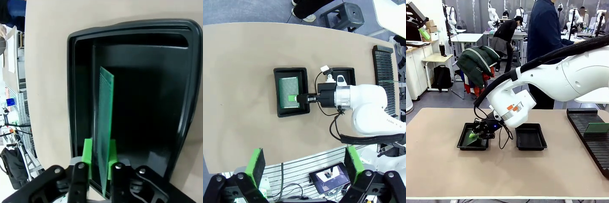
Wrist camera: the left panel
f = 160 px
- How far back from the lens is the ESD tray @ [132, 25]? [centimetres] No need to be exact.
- I'd estimate 10 cm.
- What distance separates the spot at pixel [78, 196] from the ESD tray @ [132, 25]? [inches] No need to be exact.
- Looks like 5 in.
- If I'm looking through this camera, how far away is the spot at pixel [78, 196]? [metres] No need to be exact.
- About 0.07 m.
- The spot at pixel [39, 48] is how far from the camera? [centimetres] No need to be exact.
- The camera is 31 cm from the spot at pixel [39, 48].
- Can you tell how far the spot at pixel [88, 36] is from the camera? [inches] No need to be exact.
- That's 6 in.
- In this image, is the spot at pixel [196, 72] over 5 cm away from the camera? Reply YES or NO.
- YES.
